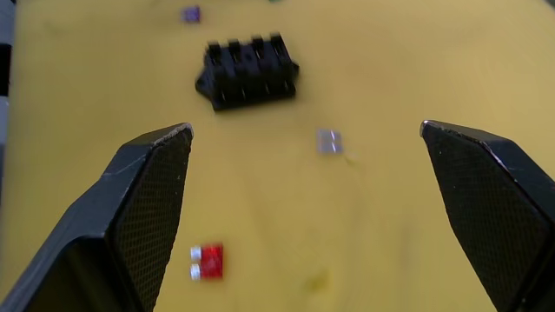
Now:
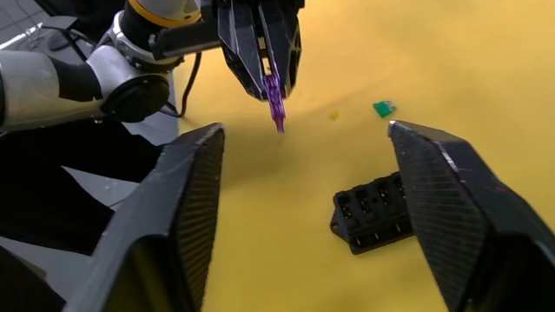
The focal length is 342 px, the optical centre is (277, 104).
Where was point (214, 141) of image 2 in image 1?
on the gripper
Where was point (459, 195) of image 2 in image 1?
on the gripper
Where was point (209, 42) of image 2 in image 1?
out of view
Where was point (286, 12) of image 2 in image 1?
out of view
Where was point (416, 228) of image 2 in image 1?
on the gripper
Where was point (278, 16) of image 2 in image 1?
out of view
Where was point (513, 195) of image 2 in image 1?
on the gripper
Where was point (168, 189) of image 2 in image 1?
on the gripper
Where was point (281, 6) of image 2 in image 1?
out of view
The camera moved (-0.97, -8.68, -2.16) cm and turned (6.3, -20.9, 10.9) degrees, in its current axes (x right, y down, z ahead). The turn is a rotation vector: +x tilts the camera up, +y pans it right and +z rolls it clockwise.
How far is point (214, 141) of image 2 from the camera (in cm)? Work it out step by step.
In image 1: it moves with the camera, so can't triangulate
Estimated depth ≈ 8.9 cm
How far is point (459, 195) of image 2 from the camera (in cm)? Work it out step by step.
In image 1: it moves with the camera, so can't triangulate
Estimated depth ≈ 6.5 cm
